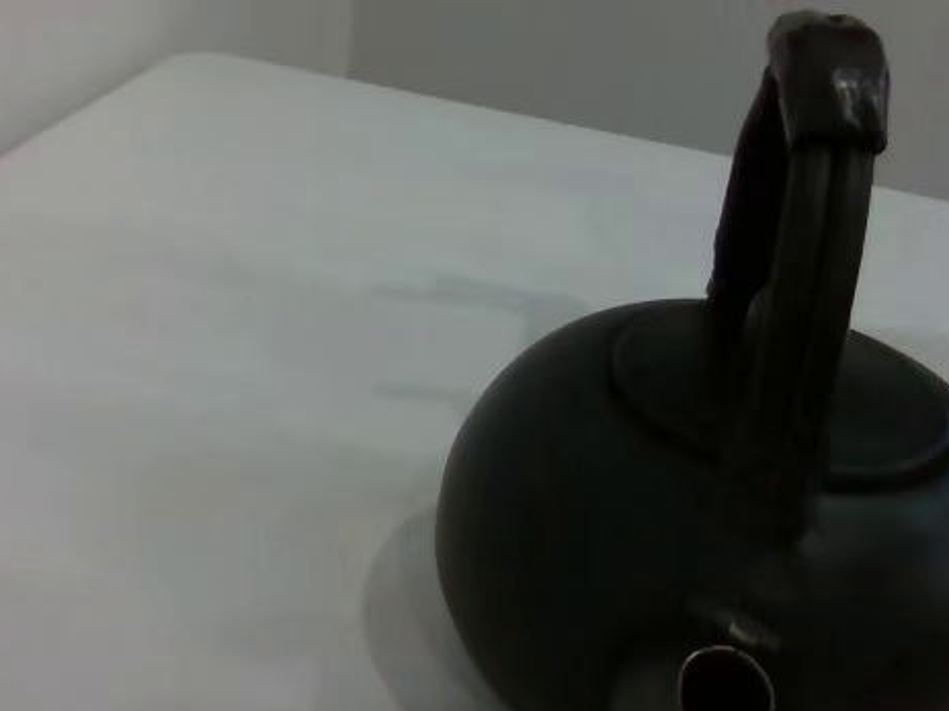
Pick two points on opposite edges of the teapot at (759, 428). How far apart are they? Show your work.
True span ≈ 11.6 cm
Endpoints: (438, 534), (933, 372)
Span in the image = sqrt((933 - 438)^2 + (534 - 372)^2) = 521 px
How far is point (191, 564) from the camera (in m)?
0.34
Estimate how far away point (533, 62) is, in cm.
77.7
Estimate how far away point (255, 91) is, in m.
0.64
